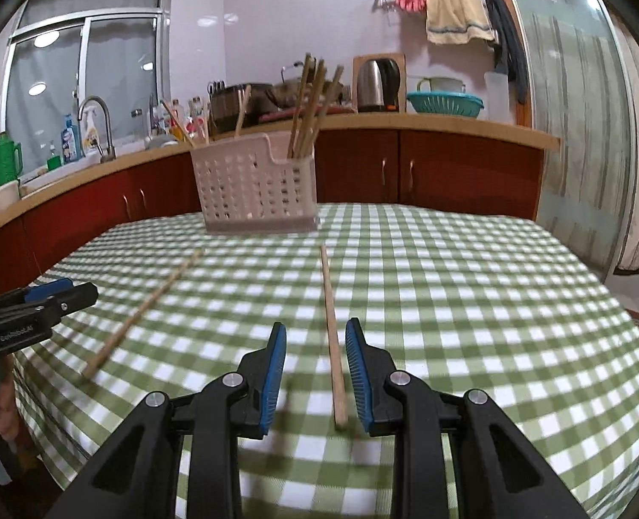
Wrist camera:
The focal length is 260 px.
I need the actual distance from point (364, 161) to point (213, 116), not the on-screen one.
a) 30 centimetres b) 76 centimetres c) 48 centimetres
b
What distance is point (279, 217) from the camera at?
a) 18 centimetres b) 36 centimetres
b
Which sits further from the lens, point (307, 44) or point (524, 331)?
a) point (307, 44) b) point (524, 331)
a
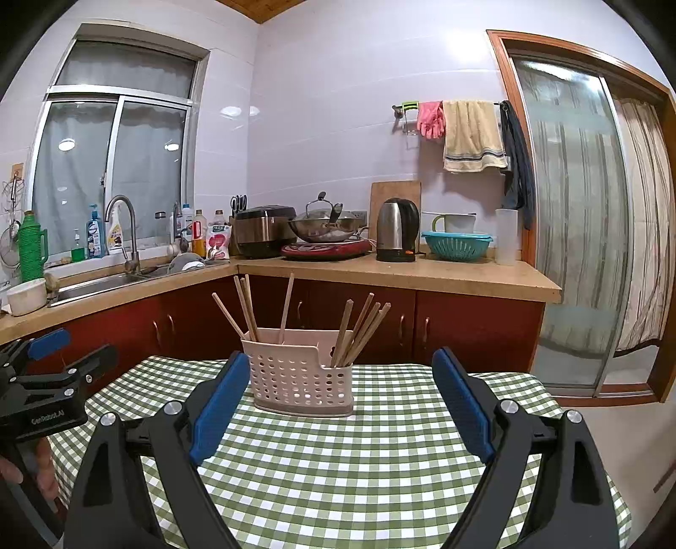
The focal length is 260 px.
I need the actual distance from point (265, 142) to point (154, 241), not the on-screen one.
a) 1016 centimetres b) 463 centimetres c) 211 centimetres d) 96 centimetres
d
What distance is point (428, 387) from the camera at?
a) 69 centimetres b) 48 centimetres
b
Which sits further from the lens, point (154, 241) or point (265, 142)?
a) point (154, 241) b) point (265, 142)
b
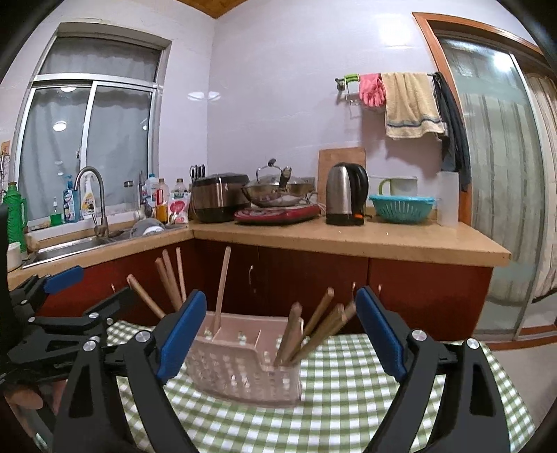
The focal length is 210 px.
I need the actual distance from point (402, 154) to point (352, 319), not the on-screen one.
a) 79 centimetres b) 173 centimetres
a
What distance is point (289, 201) from the camera at?
a) 43 centimetres b) 87 centimetres
b
Which sits further from the lens, point (285, 89) or point (402, 154)?
a) point (285, 89) b) point (402, 154)
a
